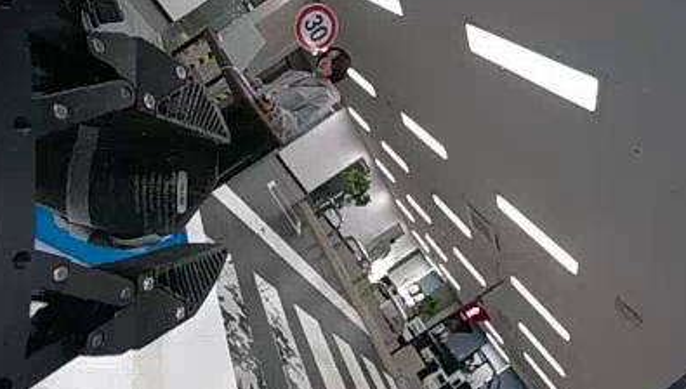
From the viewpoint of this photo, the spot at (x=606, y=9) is 2.07m away.
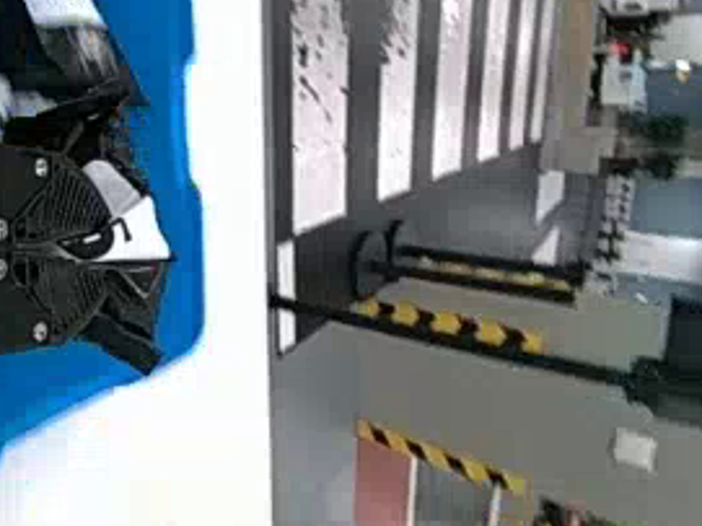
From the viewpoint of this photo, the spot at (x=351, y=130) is 2.34m away.
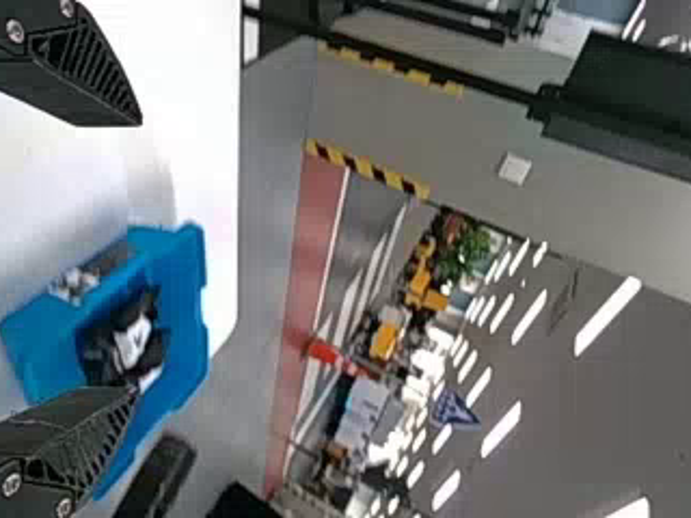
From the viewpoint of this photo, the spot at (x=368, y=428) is 9.17m away.
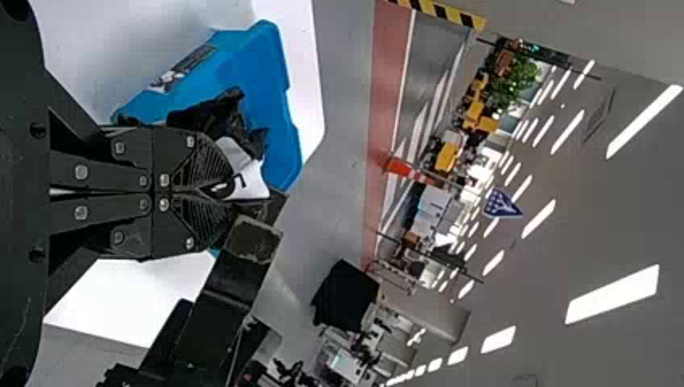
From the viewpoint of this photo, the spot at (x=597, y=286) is 3.27m away.
